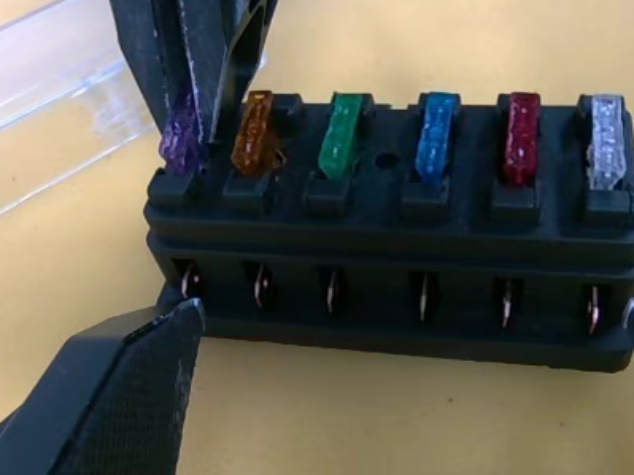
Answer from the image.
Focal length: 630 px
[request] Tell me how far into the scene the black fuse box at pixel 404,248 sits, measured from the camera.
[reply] about 11.0 cm
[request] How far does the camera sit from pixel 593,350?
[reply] about 10.9 cm
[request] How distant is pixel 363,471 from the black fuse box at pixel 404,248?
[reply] about 4.1 cm
